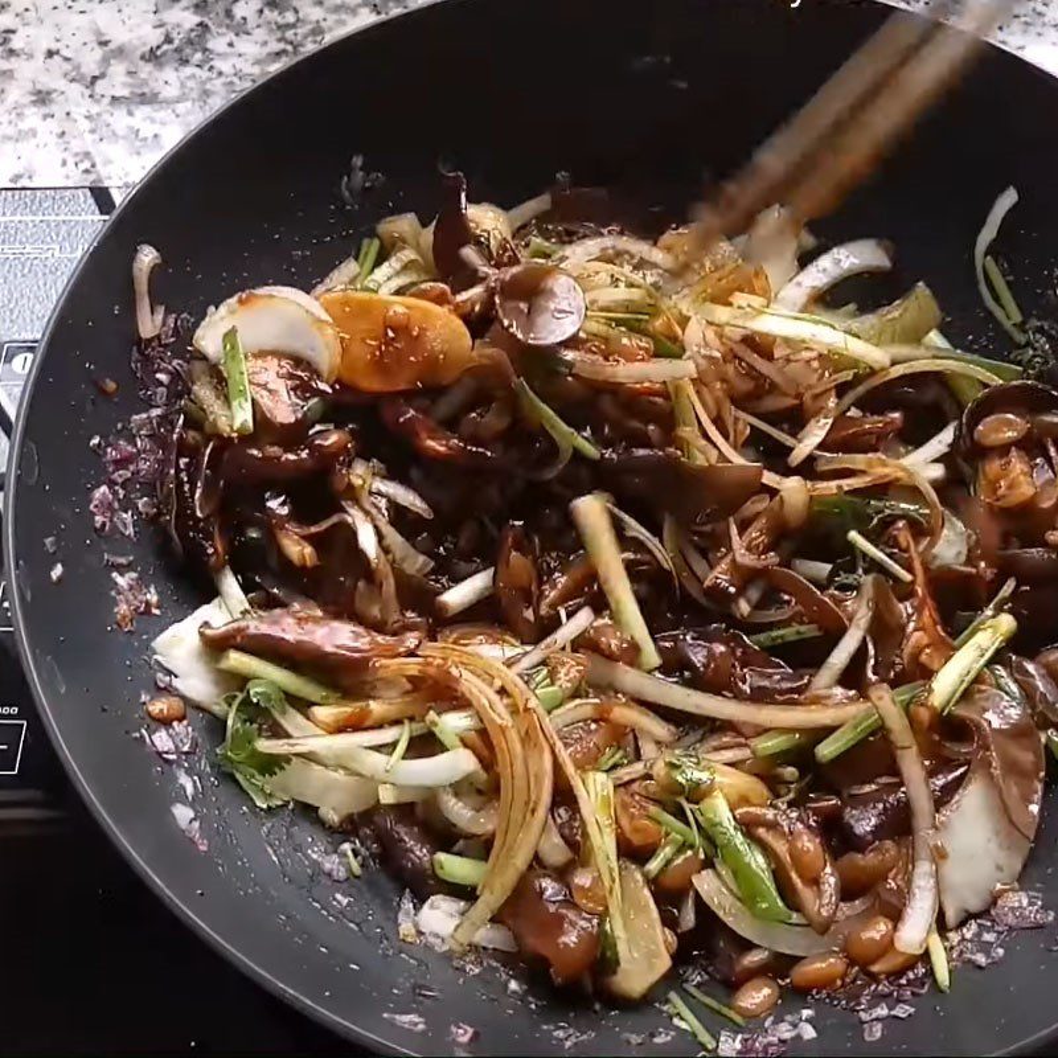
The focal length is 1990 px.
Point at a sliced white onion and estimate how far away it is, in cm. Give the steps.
Position in the image: (712, 701)
Edges: (587, 675), (852, 717)
Apparent span = sqrt((852 - 587)^2 + (717 - 675)^2) = 268 px
True span: about 6.7 cm
Depth = focal length * true span / apparent span = 1990 * 6.7 / 268 = 49.8 cm
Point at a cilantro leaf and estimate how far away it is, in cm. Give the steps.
Position in the image: (246, 743)
Edges: (250, 681), (258, 807)
Apparent span = sqrt((258 - 250)^2 + (807 - 681)^2) = 126 px
True span: about 3.1 cm
Depth = focal length * true span / apparent span = 1990 * 3.1 / 126 = 49.0 cm
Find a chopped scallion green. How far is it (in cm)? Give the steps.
Position in the image: (277, 677)
Edges: (221, 656), (337, 698)
Apparent span = sqrt((337 - 221)^2 + (698 - 656)^2) = 123 px
True span: about 3.1 cm
Depth = focal length * true span / apparent span = 1990 * 3.1 / 123 = 50.2 cm
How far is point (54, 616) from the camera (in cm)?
48.3
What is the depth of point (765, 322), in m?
0.536
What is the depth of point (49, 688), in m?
0.466
